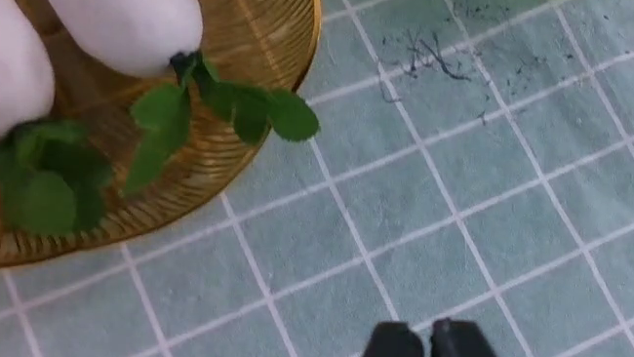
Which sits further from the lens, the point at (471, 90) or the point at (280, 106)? The point at (471, 90)
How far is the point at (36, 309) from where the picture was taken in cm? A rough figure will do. 39 centimeters
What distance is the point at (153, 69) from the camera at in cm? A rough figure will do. 39 centimeters
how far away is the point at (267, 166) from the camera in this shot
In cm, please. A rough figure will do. 41 centimeters
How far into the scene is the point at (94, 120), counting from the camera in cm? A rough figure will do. 42 centimeters
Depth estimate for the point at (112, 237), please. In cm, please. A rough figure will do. 37 centimeters
